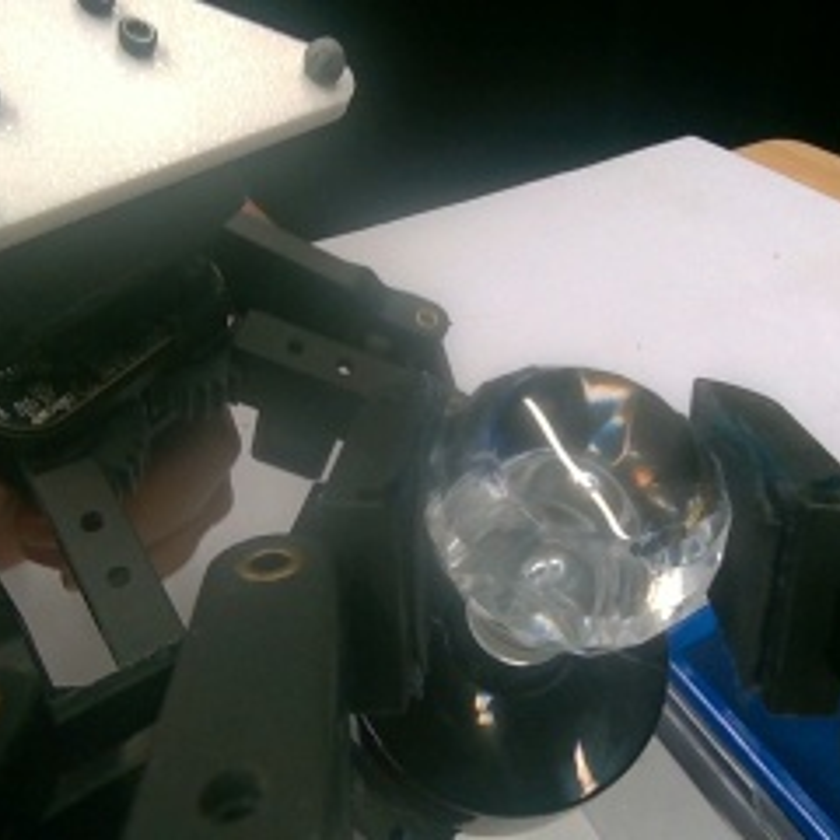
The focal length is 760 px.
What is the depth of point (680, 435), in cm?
9.4
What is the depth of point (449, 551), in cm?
9.0
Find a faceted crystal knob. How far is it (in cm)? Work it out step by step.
Pixel: (579, 509)
Opposite edges: (434, 549), (717, 469)
Apparent size = sqrt((717 - 434)^2 + (549 - 469)^2) = 294 px
True size: about 3.5 cm
Depth = focal length * true size / apparent size = 760 * 3.5 / 294 = 9.0 cm
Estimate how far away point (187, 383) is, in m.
0.140
